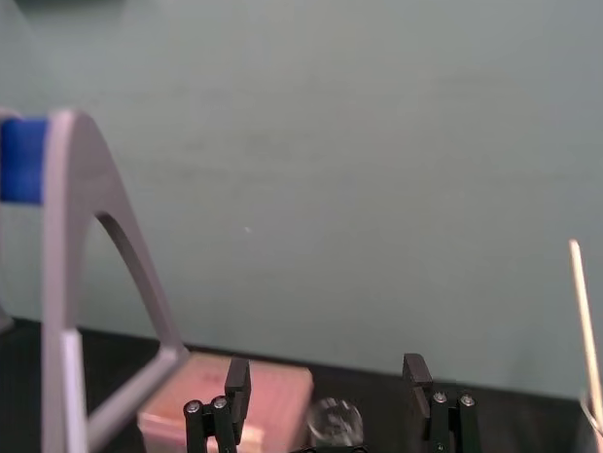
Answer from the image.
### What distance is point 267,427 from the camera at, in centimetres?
about 27.1 centimetres

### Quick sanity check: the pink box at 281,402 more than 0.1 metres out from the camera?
yes

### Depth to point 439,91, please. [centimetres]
about 56.3 centimetres

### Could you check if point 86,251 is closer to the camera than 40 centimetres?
no

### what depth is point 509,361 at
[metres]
about 0.657 metres

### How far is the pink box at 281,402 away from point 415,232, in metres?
about 0.412 metres

